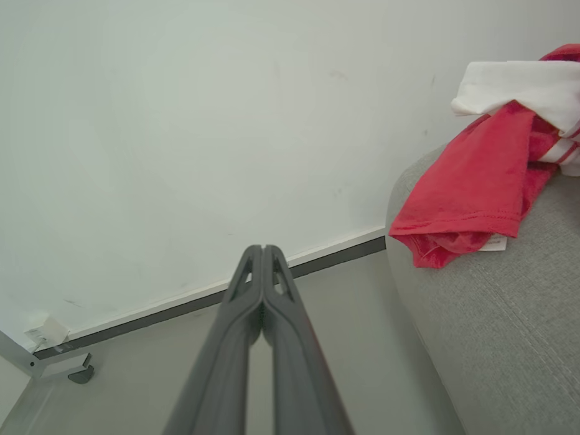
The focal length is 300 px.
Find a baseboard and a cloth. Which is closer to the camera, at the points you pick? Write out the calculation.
Baseboard: pixel (360, 244), depth ≈ 74.9 cm
Cloth: pixel (474, 194), depth ≈ 24.2 cm
Comparison: 24.2 < 74.9
Answer: cloth
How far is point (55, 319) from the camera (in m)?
0.921
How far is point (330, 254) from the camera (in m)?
0.767
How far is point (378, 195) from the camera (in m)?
0.682
